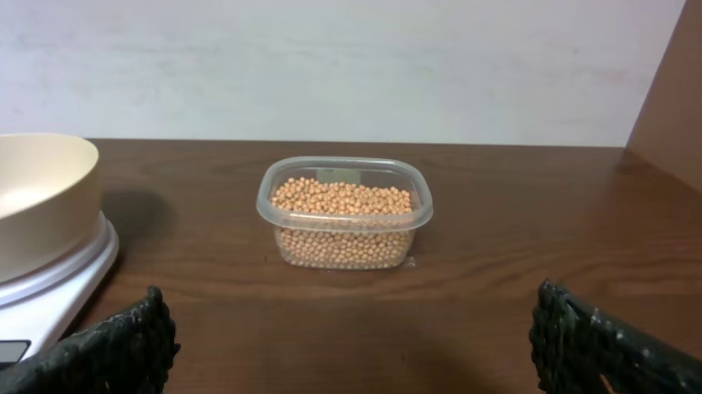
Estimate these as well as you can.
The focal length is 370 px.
Q1. Find a scale. Give the pixel, then the depth in mm.
A1. (66, 276), 287 millimetres

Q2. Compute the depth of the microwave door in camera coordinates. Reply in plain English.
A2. I don't see the microwave door anywhere in the frame.

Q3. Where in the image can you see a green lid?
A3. I can't spot any green lid.

